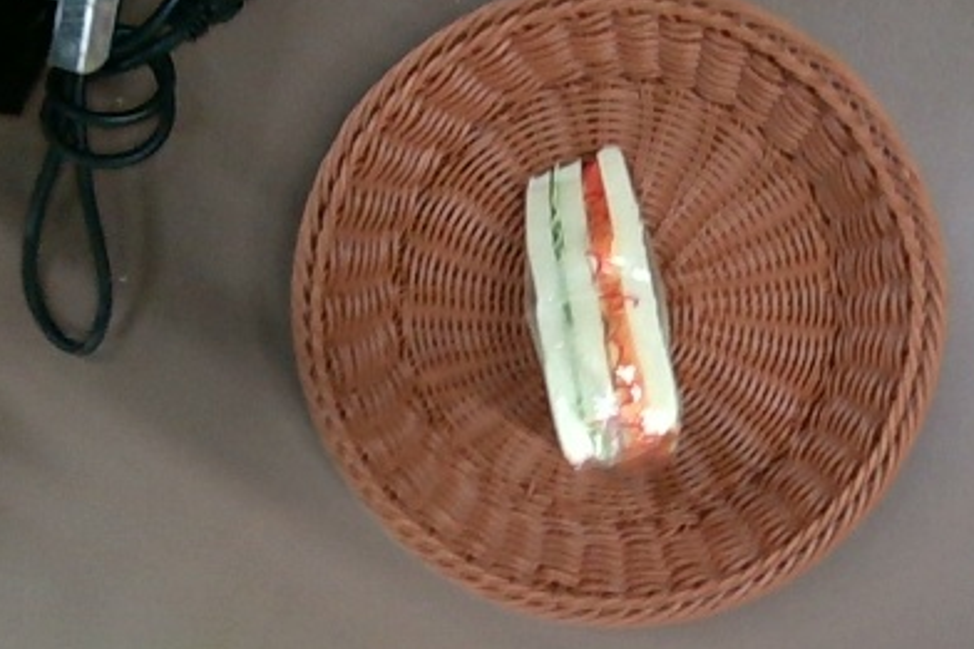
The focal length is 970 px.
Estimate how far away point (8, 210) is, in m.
0.501
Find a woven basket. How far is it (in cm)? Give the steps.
Location: (788, 217)
Endpoints: (294, 302), (942, 302)
Apparent size = 942 - 294 = 648 px
True size ≈ 29.2 cm
Distance from the camera = focal length · true size / apparent size = 970 · 29.2 / 648 = 43.7 cm
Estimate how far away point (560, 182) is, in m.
0.441
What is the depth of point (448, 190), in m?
0.468
